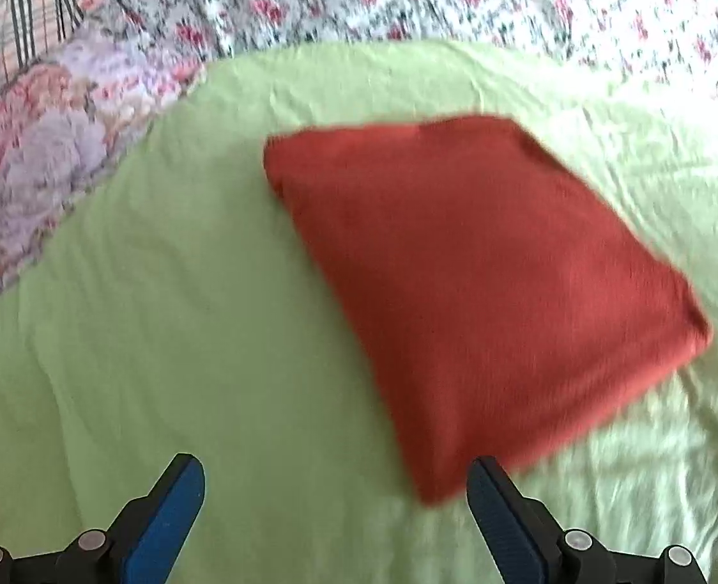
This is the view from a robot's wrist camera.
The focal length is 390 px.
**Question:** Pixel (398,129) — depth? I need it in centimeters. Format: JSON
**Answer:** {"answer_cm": 34.7}

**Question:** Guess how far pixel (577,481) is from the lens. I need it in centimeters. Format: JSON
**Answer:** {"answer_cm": 16.4}

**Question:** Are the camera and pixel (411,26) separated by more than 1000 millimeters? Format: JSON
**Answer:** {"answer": false}

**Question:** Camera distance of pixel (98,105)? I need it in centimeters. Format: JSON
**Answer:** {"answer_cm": 40.6}

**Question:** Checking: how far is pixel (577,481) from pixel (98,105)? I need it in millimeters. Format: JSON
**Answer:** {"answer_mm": 632}

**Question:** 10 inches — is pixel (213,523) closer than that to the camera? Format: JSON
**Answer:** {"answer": true}

